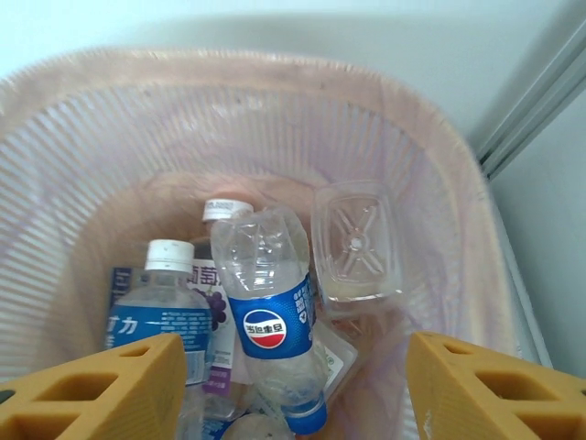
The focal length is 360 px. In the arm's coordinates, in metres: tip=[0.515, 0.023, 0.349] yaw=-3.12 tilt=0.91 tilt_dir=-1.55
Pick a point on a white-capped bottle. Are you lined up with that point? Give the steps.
White-capped bottle: at (165, 311)
Where the gripper would land if it went straight down: (296, 375)
Error right in the picture ≈ -0.076 m
Error up in the picture ≈ 0.034 m
Picture right, in the arm's axes = (cos(yaw), sin(yaw)) = (cos(-3.12), sin(-3.12)) = (-1.000, -0.022)
Picture up, in the arm's axes = (-sin(yaw), cos(yaw)) = (0.022, -1.000)
Move = error right × picture right + error up × picture up = -0.076 × (-1.000, -0.022) + 0.034 × (0.022, -1.000) = (0.077, -0.032) m
New position = tip + move = (0.515, 0.023) + (0.077, -0.032) = (0.592, -0.009) m
Length of the move = √(0.077² + (-0.032)²) = 0.083 m
Lined up (within 0.02 m)? 0.083 ≥ 0.02, so no
